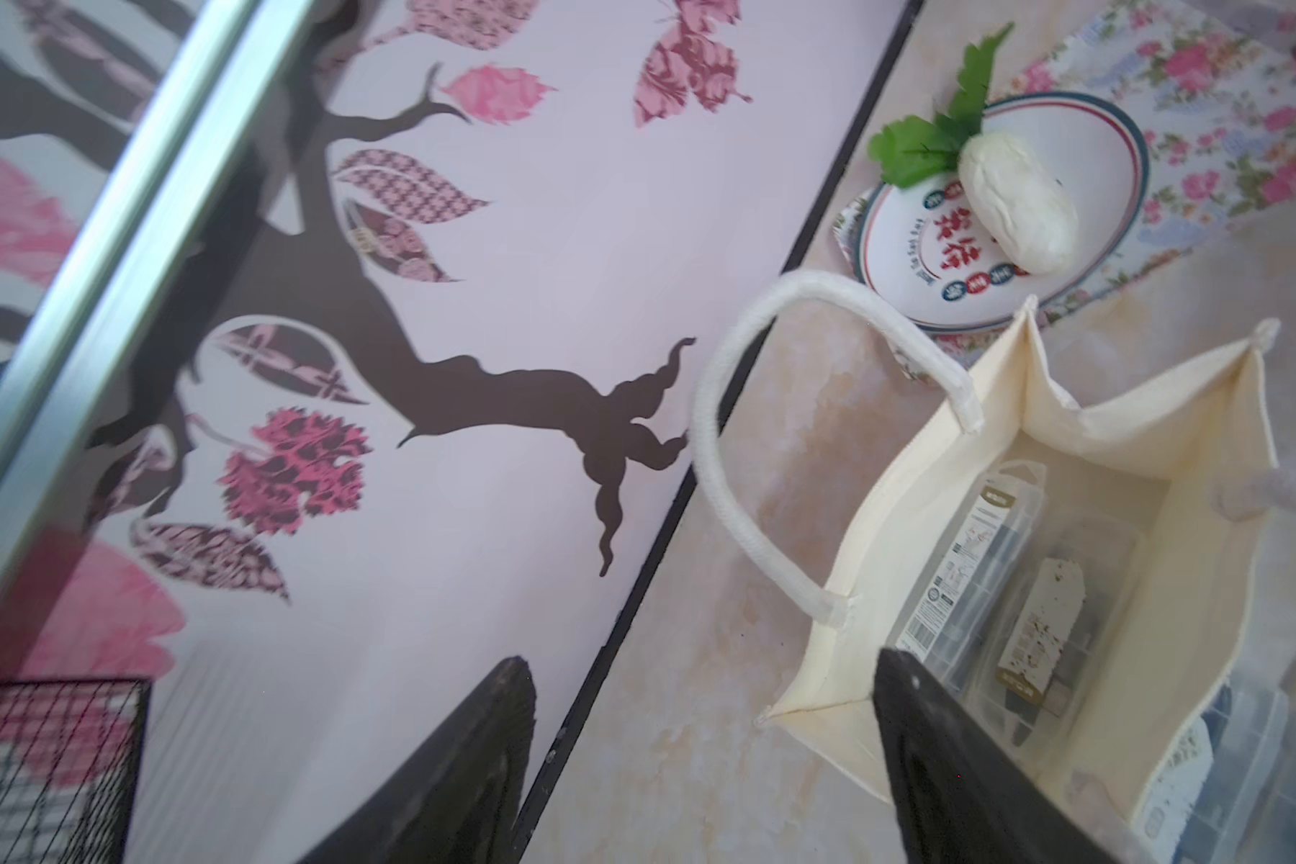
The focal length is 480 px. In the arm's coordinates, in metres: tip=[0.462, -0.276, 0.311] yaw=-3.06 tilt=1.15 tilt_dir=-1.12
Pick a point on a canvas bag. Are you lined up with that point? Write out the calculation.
Canvas bag: pixel (1183, 430)
Going straight down, the gripper lands at: (1000, 717)
Error right in the image: about 0.121 m
Error up in the image: about 0.101 m
Image right, in the arm's axes = (cos(yaw), sin(yaw)) = (cos(-3.06), sin(-3.06)) = (-0.997, -0.082)
Image up, in the arm's axes = (-sin(yaw), cos(yaw)) = (0.082, -0.997)
Move = error right * image right + error up * image up = 0.121 * (-0.997, -0.082) + 0.101 * (0.082, -0.997) = (-0.112, -0.111) m
New position = tip + move = (0.462, -0.276) + (-0.112, -0.111) = (0.350, -0.387) m
Length of the move = sqrt((-0.112)^2 + (-0.111)^2) = 0.158 m
Lined up (within 0.02 m)? 0.158 >= 0.02, so no
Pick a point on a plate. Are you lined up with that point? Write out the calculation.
Plate: pixel (929, 256)
Going straight down, the gripper lands at: (1000, 717)
Error right in the image: about 0.045 m, after correcting for the viewing angle (in raw pixels, the point is left of the landing spot)
Error up in the image: about 0.315 m
Image right, in the arm's axes = (cos(yaw), sin(yaw)) = (cos(-3.06), sin(-3.06)) = (-0.997, -0.082)
Image up, in the arm's axes = (-sin(yaw), cos(yaw)) = (0.082, -0.997)
Move = error right * image right + error up * image up = 0.045 * (-0.997, -0.082) + 0.315 * (0.082, -0.997) = (-0.019, -0.318) m
New position = tip + move = (0.462, -0.276) + (-0.019, -0.318) = (0.443, -0.594) m
Length of the move = sqrt((-0.019)^2 + (-0.318)^2) = 0.319 m
Lined up (within 0.02 m)? 0.319 >= 0.02, so no
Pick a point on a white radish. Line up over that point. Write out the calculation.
White radish: pixel (1019, 202)
Going straight down, the gripper lands at: (1000, 717)
Error right in the image: about 0.110 m
Error up in the image: about 0.285 m
Image right, in the arm's axes = (cos(yaw), sin(yaw)) = (cos(-3.06), sin(-3.06)) = (-0.997, -0.082)
Image up, in the arm's axes = (-sin(yaw), cos(yaw)) = (0.082, -0.997)
Move = error right * image right + error up * image up = 0.110 * (-0.997, -0.082) + 0.285 * (0.082, -0.997) = (-0.086, -0.293) m
New position = tip + move = (0.462, -0.276) + (-0.086, -0.293) = (0.376, -0.569) m
Length of the move = sqrt((-0.086)^2 + (-0.293)^2) = 0.305 m
Lined up before the move (within 0.02 m)? 0.305 >= 0.02, so no
